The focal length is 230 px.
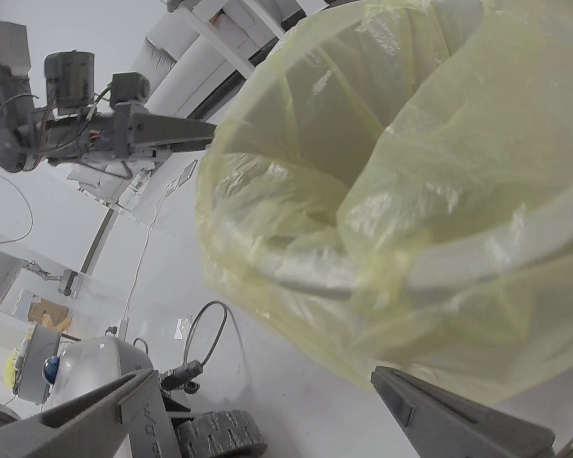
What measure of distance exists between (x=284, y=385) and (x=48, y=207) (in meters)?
3.95

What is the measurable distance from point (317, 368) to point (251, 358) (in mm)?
124

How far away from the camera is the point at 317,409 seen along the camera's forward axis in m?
0.24

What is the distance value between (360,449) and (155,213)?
1.34m

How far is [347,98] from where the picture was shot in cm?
17.9

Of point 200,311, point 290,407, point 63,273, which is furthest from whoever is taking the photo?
point 63,273

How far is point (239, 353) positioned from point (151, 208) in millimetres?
1305

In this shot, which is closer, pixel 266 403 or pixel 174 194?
pixel 266 403

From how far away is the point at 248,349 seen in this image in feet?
1.18

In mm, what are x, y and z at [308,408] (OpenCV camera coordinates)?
(34, 231, 249)

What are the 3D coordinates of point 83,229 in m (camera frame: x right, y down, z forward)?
(-3.092, -0.087, 2.778)

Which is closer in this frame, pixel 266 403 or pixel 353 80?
pixel 353 80

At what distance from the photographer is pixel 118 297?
1014 mm

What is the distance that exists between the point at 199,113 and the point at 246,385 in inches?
71.62

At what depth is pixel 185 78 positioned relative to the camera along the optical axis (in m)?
1.23

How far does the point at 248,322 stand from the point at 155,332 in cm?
39.9

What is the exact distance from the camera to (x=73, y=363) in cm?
18.3

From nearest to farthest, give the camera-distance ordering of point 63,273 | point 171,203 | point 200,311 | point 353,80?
point 353,80 < point 200,311 < point 171,203 < point 63,273

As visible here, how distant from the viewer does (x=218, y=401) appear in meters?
0.33

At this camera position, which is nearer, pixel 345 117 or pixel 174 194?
pixel 345 117

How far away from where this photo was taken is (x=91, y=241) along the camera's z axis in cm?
288.5

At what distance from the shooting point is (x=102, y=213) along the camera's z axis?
306.1 centimetres

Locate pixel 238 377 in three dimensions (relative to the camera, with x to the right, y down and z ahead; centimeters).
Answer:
(-7.8, 25.0, 33.7)
